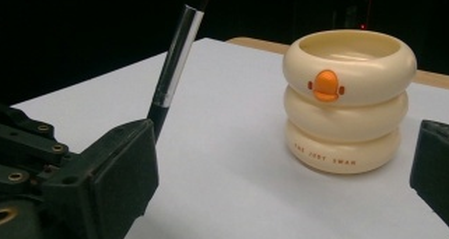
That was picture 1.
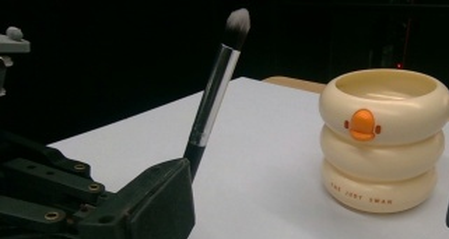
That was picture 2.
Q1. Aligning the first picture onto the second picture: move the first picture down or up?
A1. Down

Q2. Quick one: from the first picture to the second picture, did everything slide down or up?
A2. Down

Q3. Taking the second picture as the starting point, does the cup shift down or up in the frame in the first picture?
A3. Up

